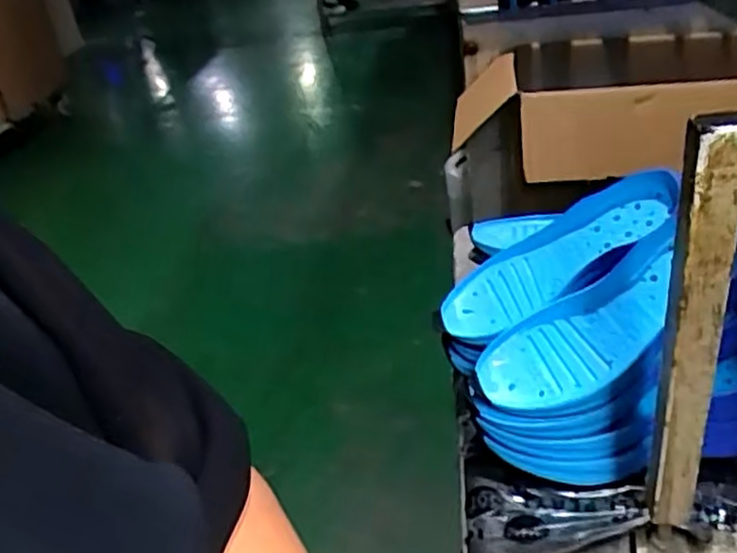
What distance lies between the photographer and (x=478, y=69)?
1666 millimetres

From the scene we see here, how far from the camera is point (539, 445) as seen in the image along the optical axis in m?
0.570

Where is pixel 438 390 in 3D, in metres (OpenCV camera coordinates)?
(0.183, 0.296, 1.821)

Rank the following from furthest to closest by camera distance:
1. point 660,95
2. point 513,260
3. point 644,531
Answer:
point 660,95 → point 513,260 → point 644,531

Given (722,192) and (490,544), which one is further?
(490,544)

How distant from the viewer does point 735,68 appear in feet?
4.974

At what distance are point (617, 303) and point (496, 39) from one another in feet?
3.608

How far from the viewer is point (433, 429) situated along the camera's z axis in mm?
1754

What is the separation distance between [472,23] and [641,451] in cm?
123.8

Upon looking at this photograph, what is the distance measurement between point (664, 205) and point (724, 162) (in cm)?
31.4

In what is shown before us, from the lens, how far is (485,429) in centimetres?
59.4

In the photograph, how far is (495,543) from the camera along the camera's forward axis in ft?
1.747

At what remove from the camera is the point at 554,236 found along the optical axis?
0.688m

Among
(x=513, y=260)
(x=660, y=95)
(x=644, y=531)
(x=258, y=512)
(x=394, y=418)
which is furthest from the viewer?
(x=394, y=418)

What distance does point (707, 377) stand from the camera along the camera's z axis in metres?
0.405

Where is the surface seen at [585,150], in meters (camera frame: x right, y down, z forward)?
(0.422, -0.246, 1.352)

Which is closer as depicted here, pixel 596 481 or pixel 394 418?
pixel 596 481

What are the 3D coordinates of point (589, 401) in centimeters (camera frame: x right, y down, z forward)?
(17.7, 10.0, 55.5)

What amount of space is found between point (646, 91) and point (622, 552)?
38.53 inches

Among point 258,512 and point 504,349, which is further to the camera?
point 504,349

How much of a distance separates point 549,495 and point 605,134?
924 millimetres

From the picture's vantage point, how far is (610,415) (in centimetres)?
55.4

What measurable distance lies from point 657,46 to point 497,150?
1.570 ft
